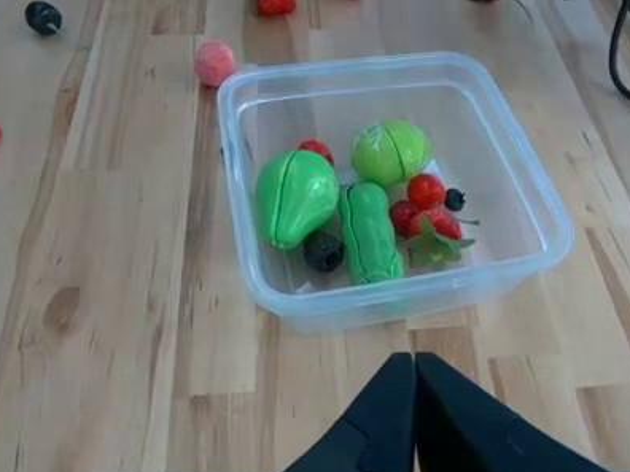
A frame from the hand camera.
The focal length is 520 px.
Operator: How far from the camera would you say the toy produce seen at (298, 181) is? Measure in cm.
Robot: 30.2cm
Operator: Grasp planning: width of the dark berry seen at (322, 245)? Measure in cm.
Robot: 2.6cm
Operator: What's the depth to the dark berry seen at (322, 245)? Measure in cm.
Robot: 31.5cm
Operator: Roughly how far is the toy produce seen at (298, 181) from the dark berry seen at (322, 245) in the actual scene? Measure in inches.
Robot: 1.6in
